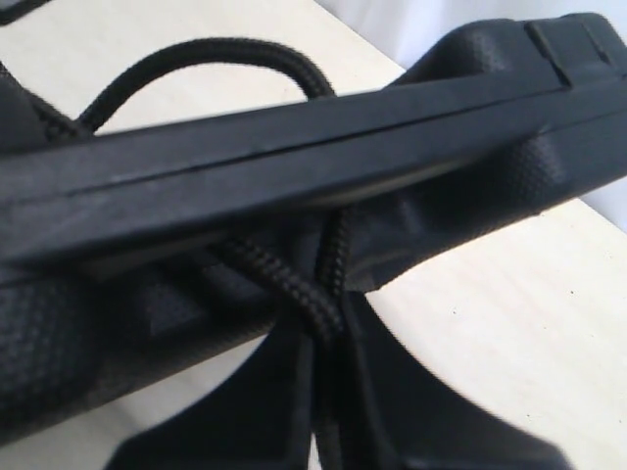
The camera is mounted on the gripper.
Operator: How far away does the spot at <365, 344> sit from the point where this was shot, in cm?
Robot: I'd say 8.8 cm.
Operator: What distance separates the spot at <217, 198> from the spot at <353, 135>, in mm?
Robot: It's about 28 mm.
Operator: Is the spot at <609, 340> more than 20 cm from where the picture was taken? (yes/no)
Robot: yes
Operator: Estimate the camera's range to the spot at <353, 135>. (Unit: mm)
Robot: Somewhere near 87 mm.
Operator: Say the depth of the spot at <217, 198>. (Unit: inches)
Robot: Somewhere near 3.0 in.
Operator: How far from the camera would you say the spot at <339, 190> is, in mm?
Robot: 86 mm or so.
